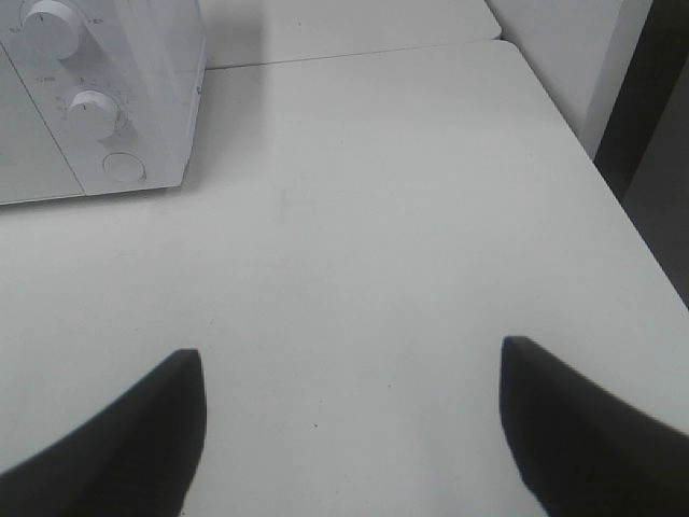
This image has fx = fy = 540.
checking depth order, pixel (138, 457) or pixel (213, 54) nearer the camera? Tell me briefly.
Answer: Out of pixel (138, 457) and pixel (213, 54), closest to the camera is pixel (138, 457).
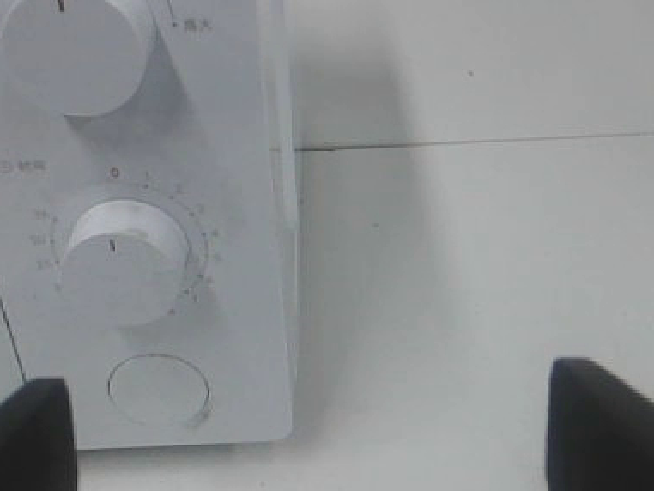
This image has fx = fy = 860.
checking depth order, pixel (266, 79) or pixel (412, 277) nearer the camera? Tell me briefly.
Answer: Out of pixel (266, 79) and pixel (412, 277), closest to the camera is pixel (266, 79).
